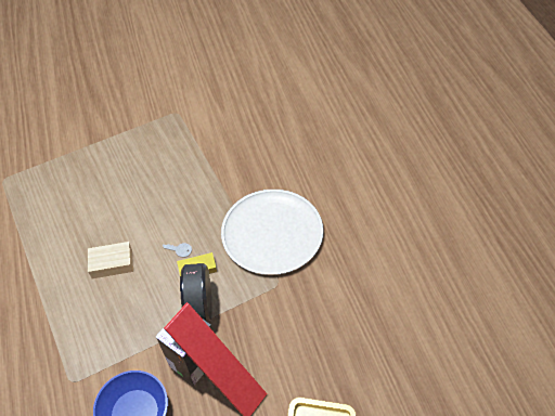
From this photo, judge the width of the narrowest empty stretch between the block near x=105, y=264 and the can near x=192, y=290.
Around 4 in.

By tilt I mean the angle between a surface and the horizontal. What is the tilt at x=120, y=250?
Around 0°.

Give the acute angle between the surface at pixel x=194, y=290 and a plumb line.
Around 67°.

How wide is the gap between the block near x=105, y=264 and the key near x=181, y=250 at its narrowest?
Around 2 in.

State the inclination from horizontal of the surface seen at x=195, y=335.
Around 49°.

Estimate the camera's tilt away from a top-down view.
Around 36°.

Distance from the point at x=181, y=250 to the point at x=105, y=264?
Around 5 in.

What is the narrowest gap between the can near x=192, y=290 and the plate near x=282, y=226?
Around 2 in.

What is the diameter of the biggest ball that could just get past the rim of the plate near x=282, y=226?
Around 6 in.

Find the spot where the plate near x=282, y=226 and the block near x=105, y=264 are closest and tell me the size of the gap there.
Around 6 in.

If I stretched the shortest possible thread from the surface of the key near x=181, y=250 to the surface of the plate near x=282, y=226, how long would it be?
Around 2 in.

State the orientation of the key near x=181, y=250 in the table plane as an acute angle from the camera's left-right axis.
Around 17°.

